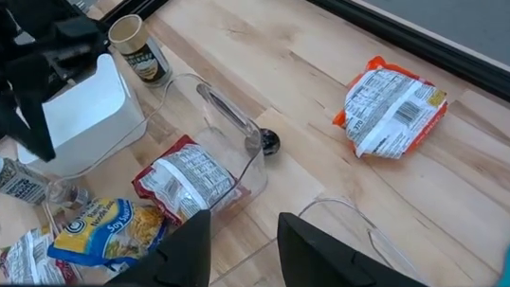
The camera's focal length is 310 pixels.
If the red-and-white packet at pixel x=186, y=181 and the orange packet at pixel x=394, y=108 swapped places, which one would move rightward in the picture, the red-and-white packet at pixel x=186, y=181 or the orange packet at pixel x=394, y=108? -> The red-and-white packet
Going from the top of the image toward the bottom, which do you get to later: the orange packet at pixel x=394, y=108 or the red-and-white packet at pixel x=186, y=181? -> The red-and-white packet
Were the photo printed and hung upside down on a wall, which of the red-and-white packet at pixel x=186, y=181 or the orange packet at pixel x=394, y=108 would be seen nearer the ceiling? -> The red-and-white packet
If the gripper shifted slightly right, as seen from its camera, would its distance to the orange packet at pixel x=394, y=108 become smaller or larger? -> Smaller
